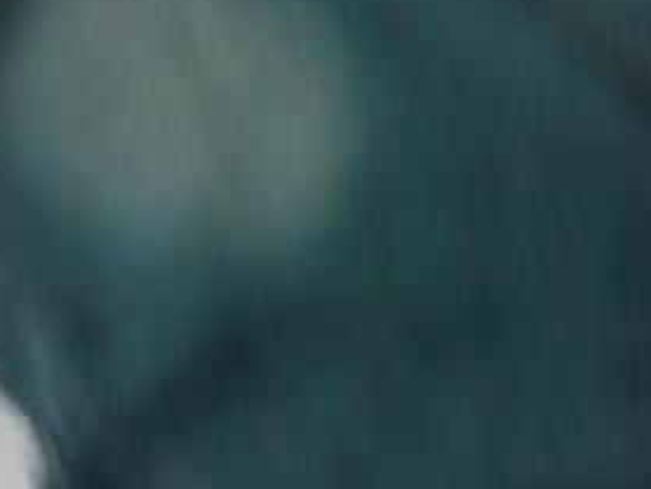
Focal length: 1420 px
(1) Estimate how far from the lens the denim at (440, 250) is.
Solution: roughly 35.4 centimetres
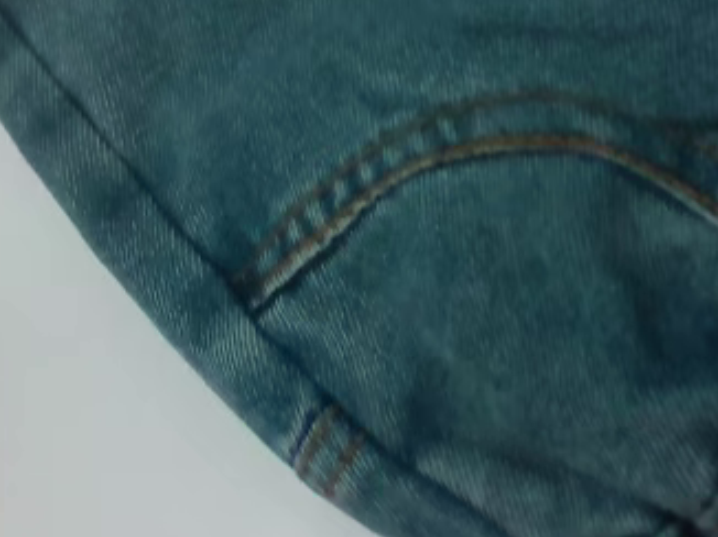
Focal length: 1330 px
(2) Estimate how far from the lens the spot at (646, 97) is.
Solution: roughly 23.9 centimetres
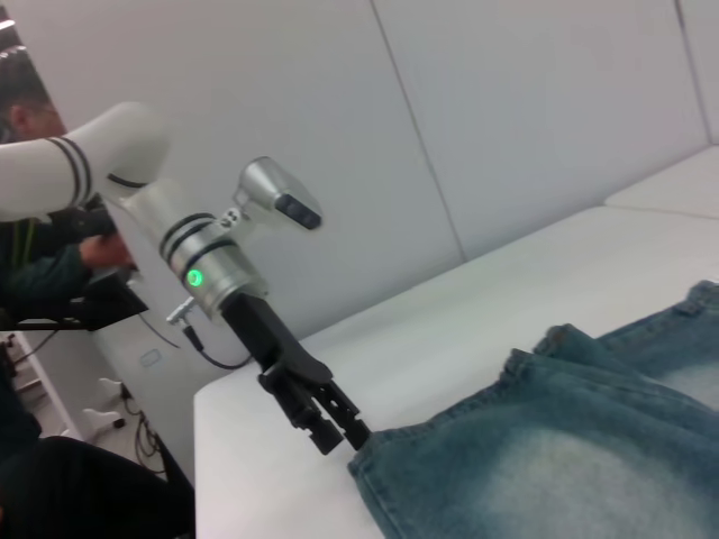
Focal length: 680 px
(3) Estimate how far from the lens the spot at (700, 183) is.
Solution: roughly 84.8 centimetres
